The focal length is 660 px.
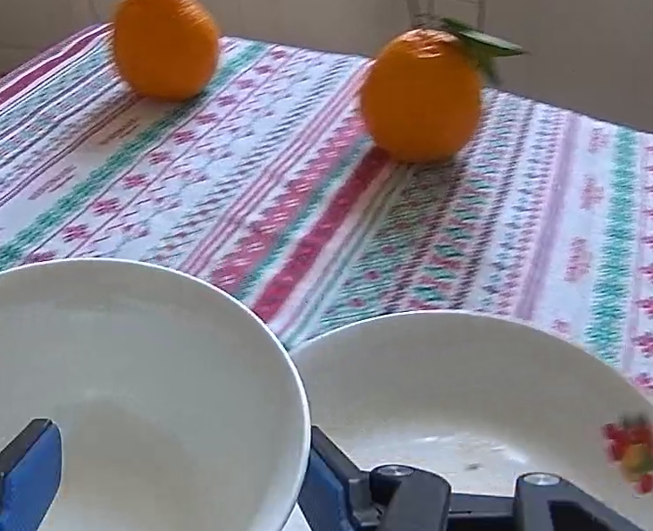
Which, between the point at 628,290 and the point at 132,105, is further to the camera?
the point at 132,105

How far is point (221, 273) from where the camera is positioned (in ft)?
1.114

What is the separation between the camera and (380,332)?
25.1 cm

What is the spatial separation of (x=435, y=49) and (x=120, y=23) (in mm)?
224

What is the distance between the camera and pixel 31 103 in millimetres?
481

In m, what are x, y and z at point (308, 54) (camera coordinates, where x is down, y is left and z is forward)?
(-0.174, 0.010, 0.537)

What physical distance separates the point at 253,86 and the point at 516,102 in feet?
0.665

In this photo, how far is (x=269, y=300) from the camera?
1.067 ft

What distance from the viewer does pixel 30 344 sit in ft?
0.531

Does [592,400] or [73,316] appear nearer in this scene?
[73,316]

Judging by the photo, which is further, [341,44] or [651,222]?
[341,44]

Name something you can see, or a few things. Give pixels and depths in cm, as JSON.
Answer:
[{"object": "plain white bowl", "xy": [109, 376], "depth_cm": 16.6}, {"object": "patterned tablecloth", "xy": [287, 189], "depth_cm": 39.5}]

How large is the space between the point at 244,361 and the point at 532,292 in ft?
0.717

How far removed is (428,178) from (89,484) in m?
0.303

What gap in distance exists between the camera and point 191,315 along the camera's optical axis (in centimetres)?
16.6

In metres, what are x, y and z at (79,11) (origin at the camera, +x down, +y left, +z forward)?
(-0.578, 0.528, 1.341)

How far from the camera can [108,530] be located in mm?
146

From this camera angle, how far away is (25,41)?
146.8 cm
